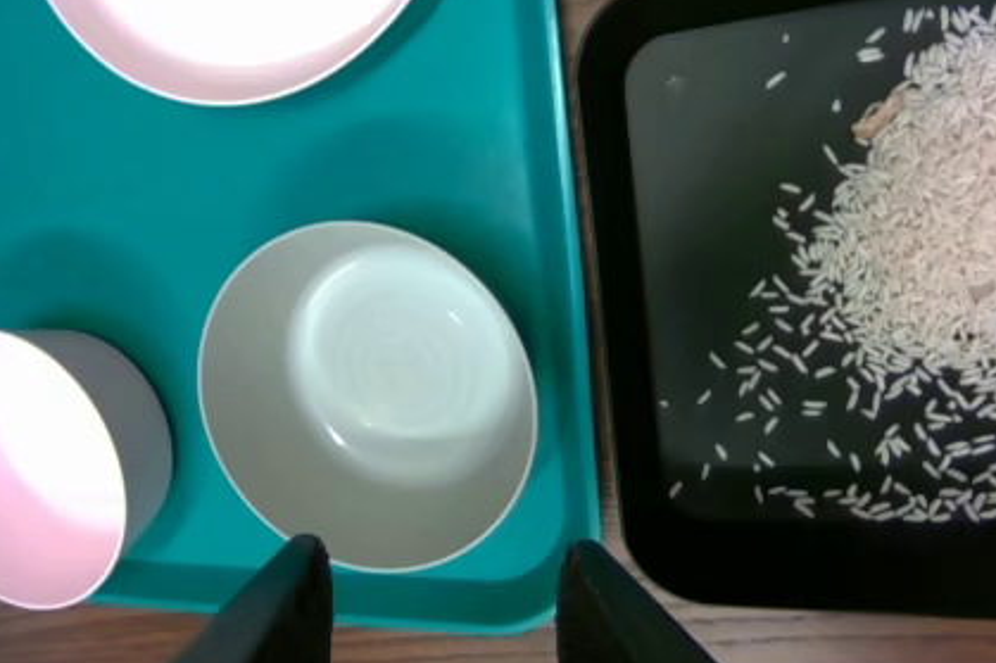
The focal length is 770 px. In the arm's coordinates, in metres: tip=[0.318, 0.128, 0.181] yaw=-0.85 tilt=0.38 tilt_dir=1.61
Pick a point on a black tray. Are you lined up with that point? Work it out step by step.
Black tray: pixel (688, 253)
Going straight down, the gripper lands at: (596, 302)
Offset right in the picture ≈ 0.029 m
Offset up in the picture ≈ 0.017 m
Picture right, in the arm's axes = (cos(yaw), sin(yaw)) = (cos(-0.85), sin(-0.85)) = (0.660, -0.751)
Picture up, in the arm's axes = (-sin(yaw), cos(yaw)) = (0.751, 0.660)
Move = offset right × picture right + offset up × picture up = 0.029 × (0.660, -0.751) + 0.017 × (0.751, 0.660) = (0.032, -0.011) m
Goal = tip + move = (0.318, 0.128) + (0.032, -0.011) = (0.350, 0.117) m
Length of the move = √(0.032² + (-0.011)²) = 0.034 m
Lined up (within 0.02 m)? 0.034 ≥ 0.02, so no
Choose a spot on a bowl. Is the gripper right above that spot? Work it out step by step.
Bowl: pixel (32, 421)
Going straight down, the gripper lands at: (596, 302)
Offset right in the picture ≈ -0.252 m
Offset up in the picture ≈ -0.073 m
Picture right, in the arm's axes = (cos(yaw), sin(yaw)) = (cos(-0.85), sin(-0.85)) = (0.660, -0.751)
Picture up, in the arm's axes = (-sin(yaw), cos(yaw)) = (0.751, 0.660)
Move = offset right × picture right + offset up × picture up = -0.252 × (0.660, -0.751) + (-0.073) × (0.751, 0.660) = (-0.221, 0.141) m
Goal = tip + move = (0.318, 0.128) + (-0.221, 0.141) = (0.097, 0.269) m
Length of the move = √((-0.221)² + 0.141²) = 0.262 m
Lined up (within 0.02 m)? 0.262 ≥ 0.02, so no
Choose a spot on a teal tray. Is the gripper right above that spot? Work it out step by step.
Teal tray: pixel (139, 188)
Going straight down, the gripper lands at: (596, 302)
Offset right in the picture ≈ -0.193 m
Offset up in the picture ≈ 0.034 m
Picture right, in the arm's axes = (cos(yaw), sin(yaw)) = (cos(-0.85), sin(-0.85)) = (0.660, -0.751)
Picture up, in the arm's axes = (-sin(yaw), cos(yaw)) = (0.751, 0.660)
Move = offset right × picture right + offset up × picture up = -0.193 × (0.660, -0.751) + 0.034 × (0.751, 0.660) = (-0.102, 0.167) m
Goal = tip + move = (0.318, 0.128) + (-0.102, 0.167) = (0.216, 0.295) m
Length of the move = √((-0.102)² + 0.167²) = 0.196 m
Lined up (within 0.02 m)? 0.196 ≥ 0.02, so no
